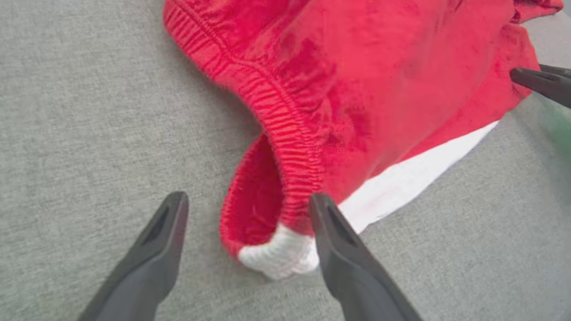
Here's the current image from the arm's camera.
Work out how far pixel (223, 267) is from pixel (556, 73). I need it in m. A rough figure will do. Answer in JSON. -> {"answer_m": 0.30}
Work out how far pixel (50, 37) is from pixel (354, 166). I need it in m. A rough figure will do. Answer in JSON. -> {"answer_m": 0.16}
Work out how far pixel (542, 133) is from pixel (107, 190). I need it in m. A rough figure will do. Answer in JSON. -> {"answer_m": 0.32}
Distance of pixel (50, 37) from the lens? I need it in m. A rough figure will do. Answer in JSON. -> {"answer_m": 0.16}
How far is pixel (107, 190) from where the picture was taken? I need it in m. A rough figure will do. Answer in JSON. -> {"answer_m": 0.13}
